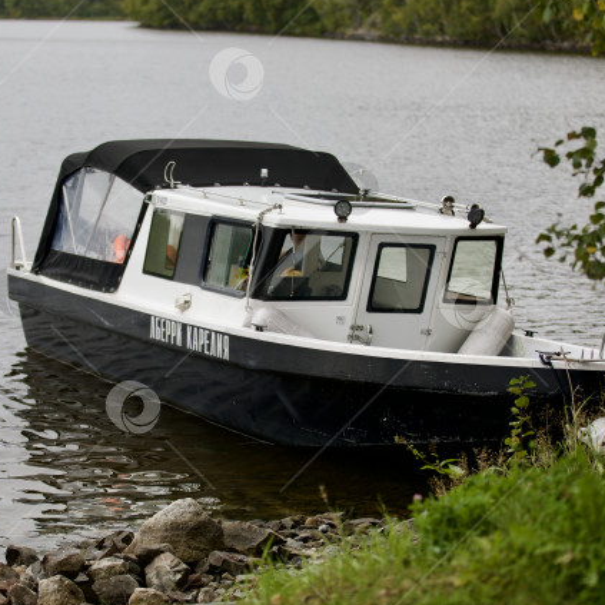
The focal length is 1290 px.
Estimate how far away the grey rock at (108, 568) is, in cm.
1043.8
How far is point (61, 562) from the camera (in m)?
10.570
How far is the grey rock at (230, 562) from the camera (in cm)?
1072.3
